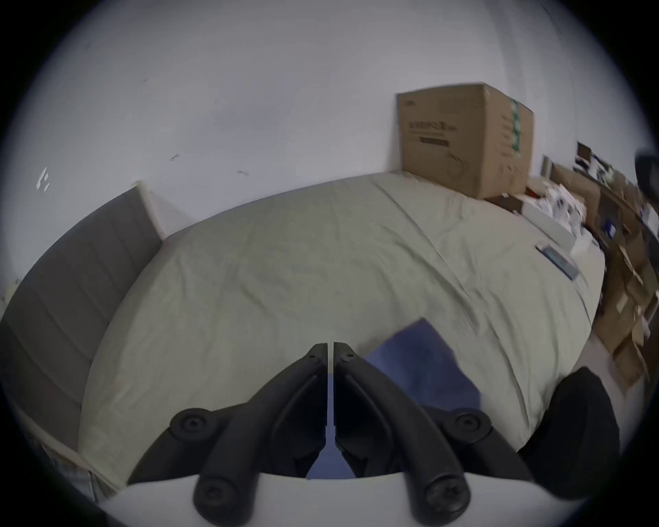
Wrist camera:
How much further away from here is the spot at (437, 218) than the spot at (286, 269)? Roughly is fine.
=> 86 mm
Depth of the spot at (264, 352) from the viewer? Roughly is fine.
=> 276 mm
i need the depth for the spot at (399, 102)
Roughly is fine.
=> 828 mm
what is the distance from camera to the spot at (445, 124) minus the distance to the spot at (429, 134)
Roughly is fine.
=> -123 mm
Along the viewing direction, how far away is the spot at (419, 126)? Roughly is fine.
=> 788 mm
